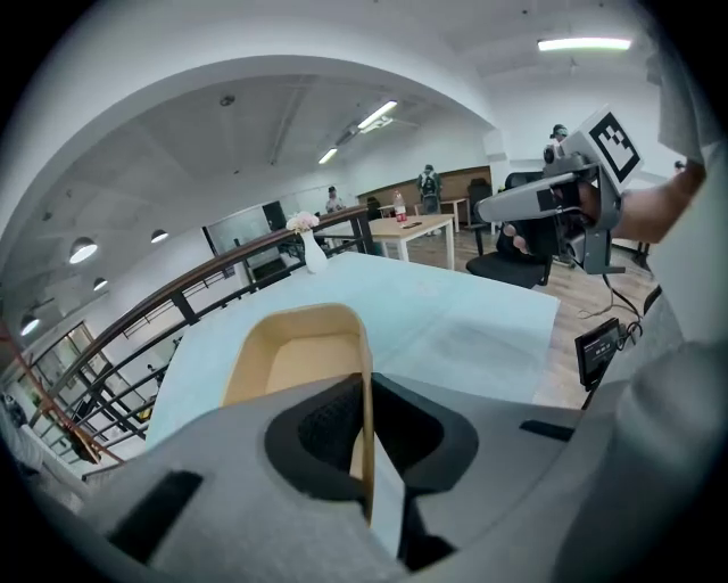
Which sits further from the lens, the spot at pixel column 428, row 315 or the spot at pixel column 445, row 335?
The spot at pixel column 428, row 315
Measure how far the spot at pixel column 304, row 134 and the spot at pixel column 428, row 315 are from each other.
584.1 cm
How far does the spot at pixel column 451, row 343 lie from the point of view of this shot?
29.5 cm
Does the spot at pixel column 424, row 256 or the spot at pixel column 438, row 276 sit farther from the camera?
The spot at pixel column 424, row 256
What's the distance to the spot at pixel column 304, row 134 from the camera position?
370.2 cm
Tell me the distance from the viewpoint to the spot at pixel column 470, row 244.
302.7 cm
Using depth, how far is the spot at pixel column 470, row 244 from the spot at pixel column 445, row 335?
349.1 cm
